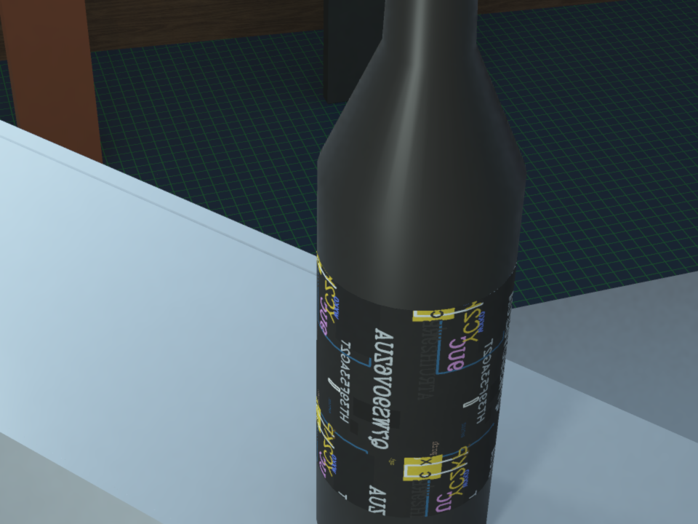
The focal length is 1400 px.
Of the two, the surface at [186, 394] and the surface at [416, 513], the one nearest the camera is the surface at [416, 513].
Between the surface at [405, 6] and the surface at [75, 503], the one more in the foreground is the surface at [405, 6].
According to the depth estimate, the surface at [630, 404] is 142.2 cm from the camera.
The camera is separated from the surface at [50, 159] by 83.8 cm.
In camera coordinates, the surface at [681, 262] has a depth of 304.3 cm.
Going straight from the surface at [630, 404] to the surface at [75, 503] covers 87.5 cm.
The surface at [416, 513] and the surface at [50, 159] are 37.8 cm apart.
